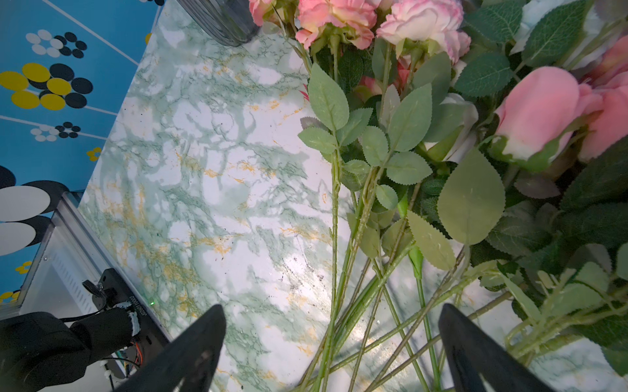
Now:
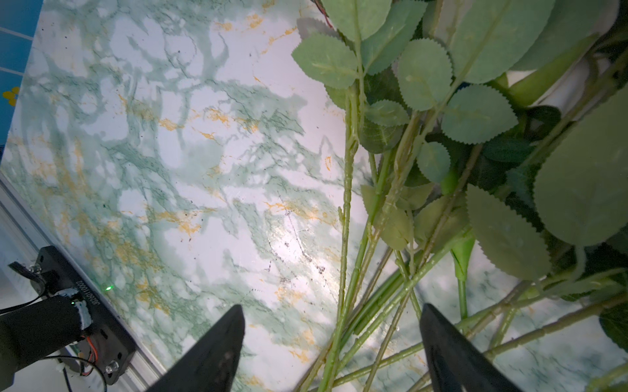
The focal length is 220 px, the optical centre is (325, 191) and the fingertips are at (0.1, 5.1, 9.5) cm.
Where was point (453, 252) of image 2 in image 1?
[410, 258]
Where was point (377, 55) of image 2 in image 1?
[347, 135]
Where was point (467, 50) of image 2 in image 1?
[395, 134]
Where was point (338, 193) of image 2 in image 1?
[331, 219]
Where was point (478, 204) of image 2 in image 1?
[413, 222]
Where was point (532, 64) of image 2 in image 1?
[435, 139]
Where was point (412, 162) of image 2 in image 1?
[373, 196]
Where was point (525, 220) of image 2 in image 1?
[438, 230]
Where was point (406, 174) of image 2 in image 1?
[371, 205]
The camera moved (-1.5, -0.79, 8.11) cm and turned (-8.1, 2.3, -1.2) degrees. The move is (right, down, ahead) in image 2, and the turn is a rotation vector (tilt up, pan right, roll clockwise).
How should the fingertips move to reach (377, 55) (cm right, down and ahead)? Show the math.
Same point in image 1: (347, 135)
Lens distortion: small
With the camera's turn undone = (347, 135) rotated by (8.1, -2.3, 1.2) degrees = (340, 101)
Shift in y = 101 - 55 = 46 px
Pixels from centre = 101 - 191 = -90 px
Depth = (focal length * move down - pixels from centre * move ahead) / shift = (220 * (-0.79) - (-90) * 8.11) / 46 = (-173.8 - (-729.9)) / 46 = 556.1 / 46 = 12.1 cm
Right of the camera: about 2.8 cm
Down from the camera: about -7.0 cm
From the fingertips = (right, down, depth) - fingertips = (2.8, -7.0, 12.1) - (0.1, 5.1, 9.5) = (2.7, -12.1, 2.6) cm
Between the fingers? no
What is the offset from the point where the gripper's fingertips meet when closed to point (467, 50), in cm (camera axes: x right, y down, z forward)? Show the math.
Same point in image 1: (395, 134)
Lens distortion: small
With the camera's turn undone = (395, 134) rotated by (8.1, -2.3, 1.2) degrees = (390, 102)
Shift in x = 390 - 467 = -77 px
Pixels from centre = 390 - 325 = 65 px
Depth = (focal length * move right - pixels from centre * move ahead) / shift = (220 * (-1.5) - 65 * 8.11) / (-77) = (-330 - 527.15) / (-77) = -857.15 / (-77) = 11.1 cm
Right of the camera: about 7.1 cm
Down from the camera: about -6.7 cm
From the fingertips = (right, down, depth) - fingertips = (7.1, -6.7, 11.1) - (0.1, 5.1, 9.5) = (7.0, -11.8, 1.6) cm
Between the fingers? no
